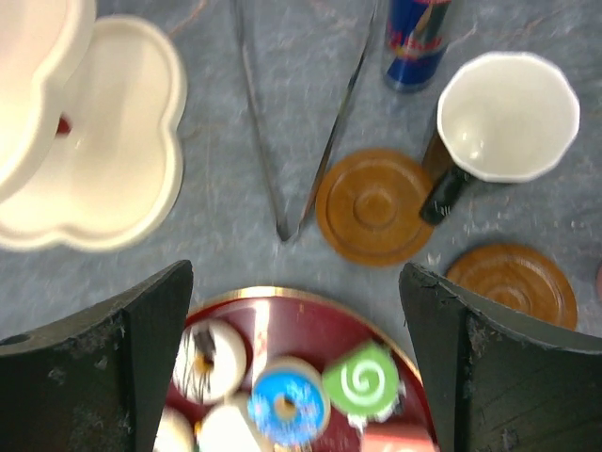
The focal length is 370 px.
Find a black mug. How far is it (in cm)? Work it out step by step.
Pixel: (508, 118)
Edge pixels: (458, 70), (511, 182)
Apparent size = sqrt((511 - 458)**2 + (182 - 70)**2) = 124 px
Actual size ~ 7.9 cm
Distance from the camera = focal length * actual size / apparent size = 370 * 7.9 / 124 = 23.6 cm
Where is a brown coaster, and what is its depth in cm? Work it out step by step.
Pixel: (374, 205)
Edge pixels: (370, 149), (377, 266)
Apparent size = sqrt((377 - 370)**2 + (266 - 149)**2) = 117 px
Actual size ~ 10.7 cm
Distance from the camera = focal length * actual size / apparent size = 370 * 10.7 / 117 = 33.8 cm
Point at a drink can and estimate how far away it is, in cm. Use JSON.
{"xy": [419, 42], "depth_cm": 27.4}
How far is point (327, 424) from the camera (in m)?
0.325
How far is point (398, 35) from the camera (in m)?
0.277
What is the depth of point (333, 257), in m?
0.346
